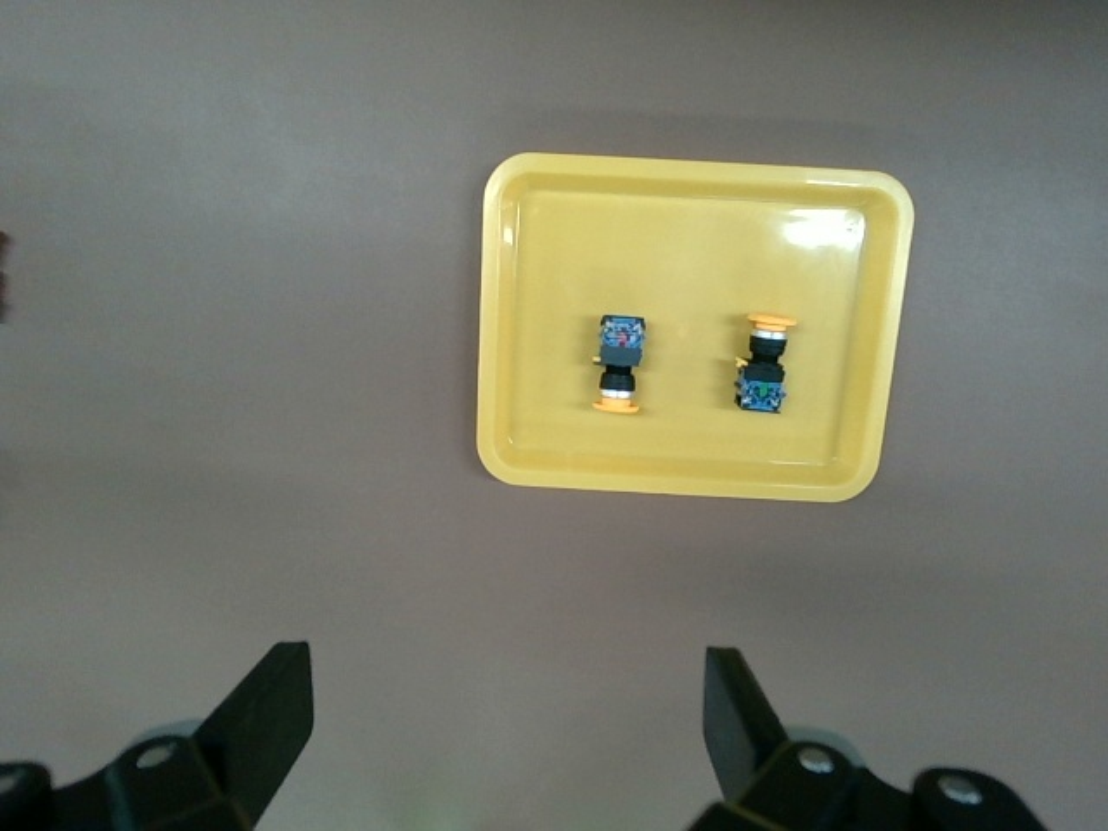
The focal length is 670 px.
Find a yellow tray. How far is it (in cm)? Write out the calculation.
Location: (693, 241)
Edges: (479, 317), (898, 339)
Size in pixels = sqrt((898 - 479)^2 + (339 - 317)^2) = 420 px
Physical size: about 33.5 cm
Distance = focal length * physical size / size in pixels = 670 * 33.5 / 420 = 53.4 cm
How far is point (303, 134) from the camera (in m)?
0.538
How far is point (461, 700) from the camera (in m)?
0.626
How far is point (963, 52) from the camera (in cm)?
51.5
